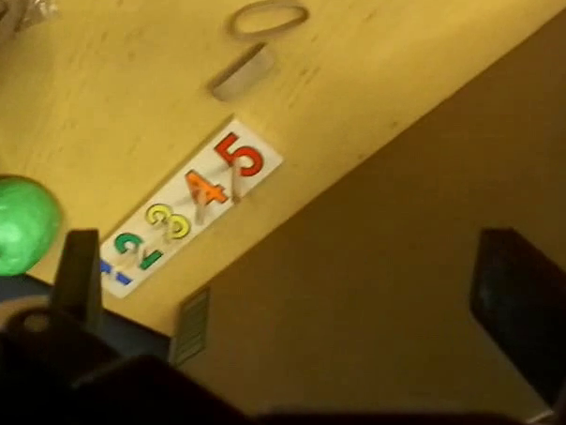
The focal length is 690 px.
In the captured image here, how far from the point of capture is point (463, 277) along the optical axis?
0.397m

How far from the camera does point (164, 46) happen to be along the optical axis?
0.497 metres

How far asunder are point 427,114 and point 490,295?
1.240 ft

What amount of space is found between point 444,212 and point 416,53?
125mm

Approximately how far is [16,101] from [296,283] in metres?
0.264

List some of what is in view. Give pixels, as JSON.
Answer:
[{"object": "rubber bands", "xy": [245, 75]}]

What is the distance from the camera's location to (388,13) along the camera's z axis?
0.482 metres

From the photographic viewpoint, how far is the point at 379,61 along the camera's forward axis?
0.501 meters

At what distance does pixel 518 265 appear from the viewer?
0.492 feet

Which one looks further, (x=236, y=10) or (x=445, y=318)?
(x=236, y=10)

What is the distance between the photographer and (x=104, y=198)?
0.576 meters

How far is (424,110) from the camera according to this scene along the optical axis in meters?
0.523

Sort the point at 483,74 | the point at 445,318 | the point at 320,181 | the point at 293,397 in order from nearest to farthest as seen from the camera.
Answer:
the point at 445,318 < the point at 293,397 < the point at 483,74 < the point at 320,181

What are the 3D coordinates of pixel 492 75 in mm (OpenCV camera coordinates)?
(140, -94, 494)

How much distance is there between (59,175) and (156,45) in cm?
15.0

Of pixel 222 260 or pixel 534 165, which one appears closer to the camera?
pixel 534 165

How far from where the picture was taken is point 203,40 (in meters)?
0.494

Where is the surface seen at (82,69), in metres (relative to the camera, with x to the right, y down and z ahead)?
(-0.153, -0.110, 0.509)
